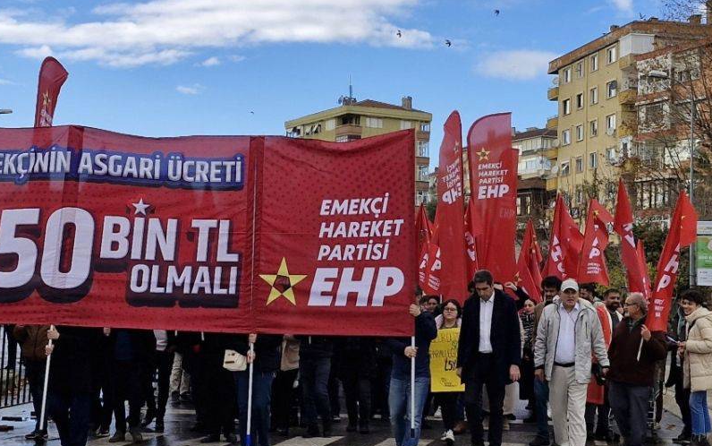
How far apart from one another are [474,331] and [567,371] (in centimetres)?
112

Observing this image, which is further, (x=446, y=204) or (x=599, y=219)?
(x=599, y=219)

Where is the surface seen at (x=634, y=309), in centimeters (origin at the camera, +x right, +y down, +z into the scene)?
(285, 88, 1171)

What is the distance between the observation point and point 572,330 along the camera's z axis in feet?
37.3

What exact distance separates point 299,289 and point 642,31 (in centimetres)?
7260

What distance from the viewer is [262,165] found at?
1143 cm

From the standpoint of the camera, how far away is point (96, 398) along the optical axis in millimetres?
12889

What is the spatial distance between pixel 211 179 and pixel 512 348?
3412mm

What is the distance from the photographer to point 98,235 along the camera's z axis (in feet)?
38.1

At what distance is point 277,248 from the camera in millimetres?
11338

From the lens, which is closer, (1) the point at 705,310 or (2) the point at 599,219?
(1) the point at 705,310

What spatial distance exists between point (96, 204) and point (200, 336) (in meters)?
1.92

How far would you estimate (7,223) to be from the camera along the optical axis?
38.4ft

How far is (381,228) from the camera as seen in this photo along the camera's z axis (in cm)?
1114

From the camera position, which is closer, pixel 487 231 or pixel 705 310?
pixel 705 310

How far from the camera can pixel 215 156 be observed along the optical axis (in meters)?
11.6

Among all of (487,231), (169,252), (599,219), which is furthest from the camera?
(599,219)

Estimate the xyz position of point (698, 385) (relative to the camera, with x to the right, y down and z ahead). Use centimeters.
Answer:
(350, 166, 1174)

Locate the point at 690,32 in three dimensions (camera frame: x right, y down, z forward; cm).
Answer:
(1487, -844, 5085)

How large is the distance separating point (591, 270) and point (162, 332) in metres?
6.80

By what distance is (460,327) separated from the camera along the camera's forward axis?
1205 cm

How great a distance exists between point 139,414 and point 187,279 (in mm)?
2168

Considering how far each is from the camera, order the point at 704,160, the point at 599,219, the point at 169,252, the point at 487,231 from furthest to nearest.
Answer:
1. the point at 704,160
2. the point at 599,219
3. the point at 487,231
4. the point at 169,252
